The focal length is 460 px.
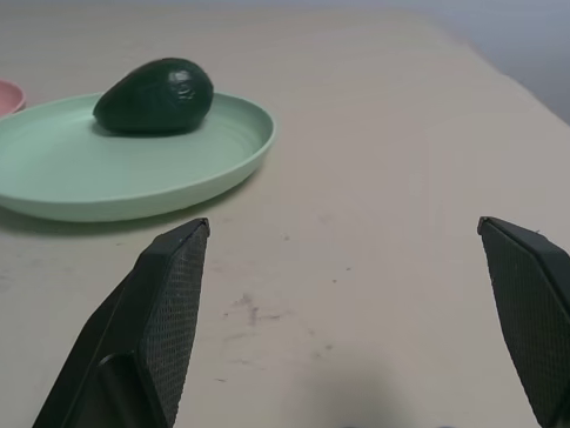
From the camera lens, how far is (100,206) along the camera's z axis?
24.6 centimetres

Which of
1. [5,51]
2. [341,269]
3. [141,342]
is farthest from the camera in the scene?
[5,51]

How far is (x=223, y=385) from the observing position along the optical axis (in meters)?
0.18

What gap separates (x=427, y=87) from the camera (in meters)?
0.48

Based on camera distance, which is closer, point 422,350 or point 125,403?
point 125,403

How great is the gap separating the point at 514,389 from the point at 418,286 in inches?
2.53

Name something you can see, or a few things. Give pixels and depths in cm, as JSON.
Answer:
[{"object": "avocado", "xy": [154, 95], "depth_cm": 33.1}]

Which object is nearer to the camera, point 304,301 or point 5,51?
point 304,301

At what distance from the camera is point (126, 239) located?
258 millimetres

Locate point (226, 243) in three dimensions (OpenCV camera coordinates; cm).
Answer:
(-3.2, 1.6, 25.4)

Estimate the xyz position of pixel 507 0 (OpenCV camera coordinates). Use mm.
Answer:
(451, -434, 904)

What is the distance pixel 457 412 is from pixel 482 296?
6.8 centimetres

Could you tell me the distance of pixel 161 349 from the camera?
0.09 metres

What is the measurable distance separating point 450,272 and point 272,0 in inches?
32.49

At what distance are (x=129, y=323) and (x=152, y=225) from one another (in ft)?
0.62

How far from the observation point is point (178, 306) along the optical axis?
10.1cm

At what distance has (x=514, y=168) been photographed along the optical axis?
0.33 meters

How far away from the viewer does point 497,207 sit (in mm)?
282
